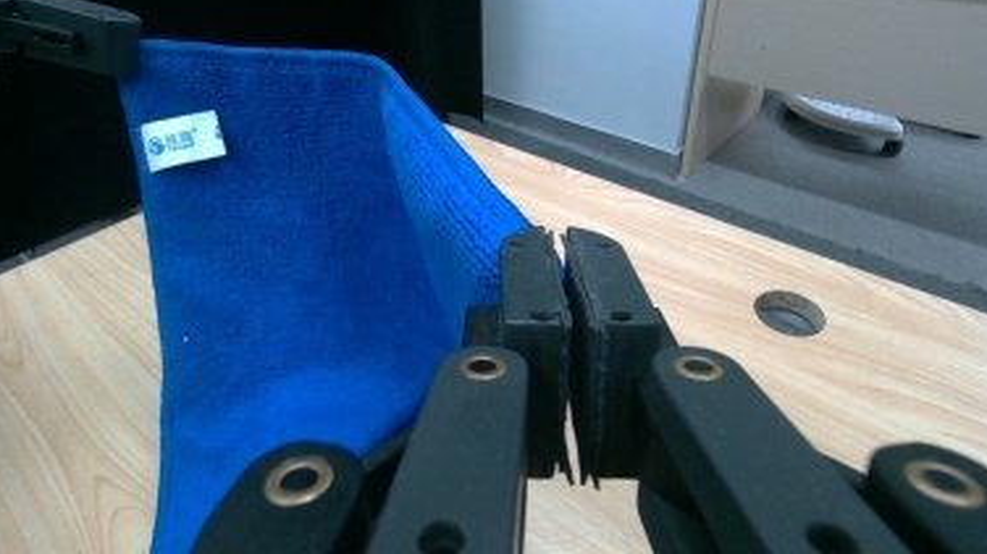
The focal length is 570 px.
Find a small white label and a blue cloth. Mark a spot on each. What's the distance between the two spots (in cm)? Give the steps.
Small white label: pixel (185, 140), depth ≈ 25.1 cm
Blue cloth: pixel (326, 232), depth ≈ 26.9 cm
Gap across the image ≈ 7.0 cm
Depth gap = 26.9 - 25.1 = 1.8 cm
Distance = √(gap across the image² + depth gap²) = √(7.0² + 1.8²) = 7.2 cm
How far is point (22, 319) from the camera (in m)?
0.451
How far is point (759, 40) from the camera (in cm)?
139.9
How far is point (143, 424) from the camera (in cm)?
36.7
